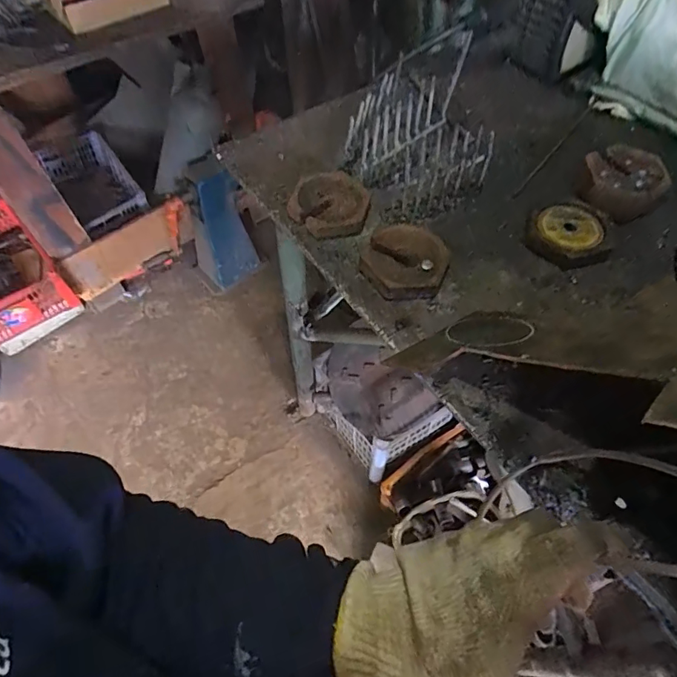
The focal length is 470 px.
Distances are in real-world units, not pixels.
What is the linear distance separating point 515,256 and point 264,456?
38.69 inches

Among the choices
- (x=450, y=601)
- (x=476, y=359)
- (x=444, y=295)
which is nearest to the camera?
(x=450, y=601)

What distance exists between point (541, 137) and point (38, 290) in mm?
1376

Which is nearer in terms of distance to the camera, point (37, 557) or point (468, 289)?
point (37, 557)

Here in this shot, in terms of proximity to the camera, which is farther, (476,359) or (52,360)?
(52,360)

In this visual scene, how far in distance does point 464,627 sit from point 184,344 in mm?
1490

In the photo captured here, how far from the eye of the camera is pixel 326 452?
1366mm

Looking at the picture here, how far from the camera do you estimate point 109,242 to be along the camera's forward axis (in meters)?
1.569

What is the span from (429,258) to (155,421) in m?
1.157

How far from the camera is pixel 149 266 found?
5.521ft

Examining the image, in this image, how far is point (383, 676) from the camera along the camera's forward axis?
25.1cm

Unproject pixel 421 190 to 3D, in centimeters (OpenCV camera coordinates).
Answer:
(11.0, -19.7, 62.7)

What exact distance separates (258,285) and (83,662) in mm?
1562

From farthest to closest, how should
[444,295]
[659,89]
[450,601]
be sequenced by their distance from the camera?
[659,89], [444,295], [450,601]

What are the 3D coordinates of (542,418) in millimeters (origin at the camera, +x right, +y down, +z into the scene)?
(208, 82, 479)

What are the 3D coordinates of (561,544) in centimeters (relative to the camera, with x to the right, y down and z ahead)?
(11.5, 10.7, 24.4)

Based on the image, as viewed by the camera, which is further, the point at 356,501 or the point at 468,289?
the point at 356,501

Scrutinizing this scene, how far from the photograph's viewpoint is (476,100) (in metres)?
0.817

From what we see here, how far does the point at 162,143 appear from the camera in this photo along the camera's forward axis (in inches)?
78.74

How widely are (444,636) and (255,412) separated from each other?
1.264 meters

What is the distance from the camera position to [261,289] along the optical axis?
170.1cm

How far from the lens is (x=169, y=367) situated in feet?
5.015

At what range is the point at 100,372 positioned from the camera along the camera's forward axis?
4.973 feet
